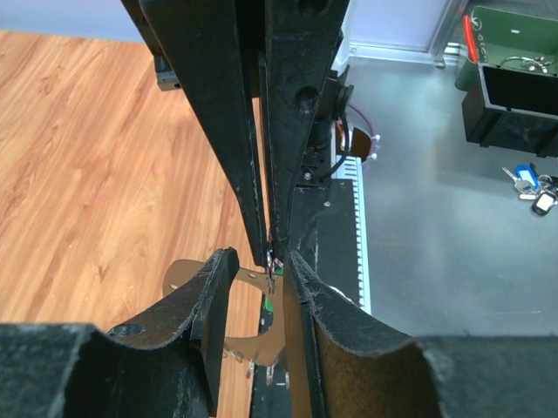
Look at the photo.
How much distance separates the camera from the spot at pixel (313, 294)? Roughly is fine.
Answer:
10 centimetres.
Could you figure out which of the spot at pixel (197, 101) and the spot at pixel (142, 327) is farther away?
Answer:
The spot at pixel (197, 101).
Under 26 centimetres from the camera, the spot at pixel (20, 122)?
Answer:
No.
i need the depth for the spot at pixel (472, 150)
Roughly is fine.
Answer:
63 centimetres.
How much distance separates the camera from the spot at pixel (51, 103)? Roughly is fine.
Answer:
63 centimetres.
